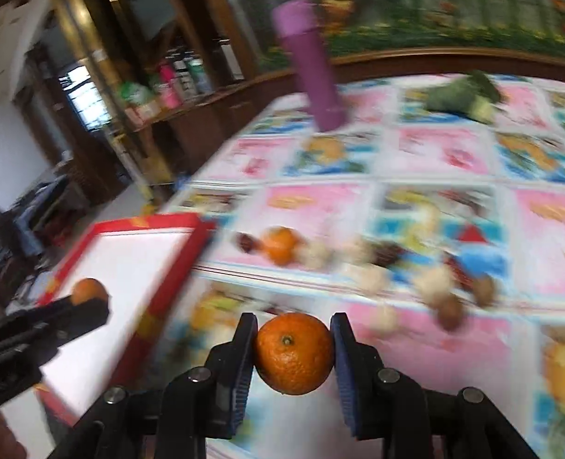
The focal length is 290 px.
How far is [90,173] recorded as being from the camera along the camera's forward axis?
10.338 feet

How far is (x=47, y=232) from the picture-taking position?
308.4 centimetres

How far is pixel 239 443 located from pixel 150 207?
2503 millimetres

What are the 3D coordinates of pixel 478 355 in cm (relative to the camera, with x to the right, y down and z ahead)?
(12.4, 7.7, 13.5)

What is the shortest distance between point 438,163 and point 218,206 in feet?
0.95

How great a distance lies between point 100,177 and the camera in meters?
3.22

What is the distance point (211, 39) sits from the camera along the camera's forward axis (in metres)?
1.38

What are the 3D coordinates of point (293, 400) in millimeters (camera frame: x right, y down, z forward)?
(7, 110, 161)

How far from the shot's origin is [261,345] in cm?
9.8

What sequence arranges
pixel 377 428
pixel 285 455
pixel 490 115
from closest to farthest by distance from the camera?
pixel 377 428
pixel 285 455
pixel 490 115

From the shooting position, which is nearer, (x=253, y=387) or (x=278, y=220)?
(x=253, y=387)

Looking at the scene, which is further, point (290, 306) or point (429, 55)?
point (429, 55)

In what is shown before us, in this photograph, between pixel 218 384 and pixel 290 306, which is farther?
pixel 290 306

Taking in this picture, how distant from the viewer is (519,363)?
0.12m

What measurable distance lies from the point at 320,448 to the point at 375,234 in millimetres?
181

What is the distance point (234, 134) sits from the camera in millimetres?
1546

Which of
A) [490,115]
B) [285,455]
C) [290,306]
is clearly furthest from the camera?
[490,115]

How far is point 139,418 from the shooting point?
0.191ft

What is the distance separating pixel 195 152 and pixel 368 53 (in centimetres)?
119.6

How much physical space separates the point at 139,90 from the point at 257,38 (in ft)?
3.04

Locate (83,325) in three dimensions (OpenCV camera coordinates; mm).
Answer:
(-117, 53, 130)

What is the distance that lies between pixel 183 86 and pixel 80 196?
2.65 meters

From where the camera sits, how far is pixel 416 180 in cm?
28.3
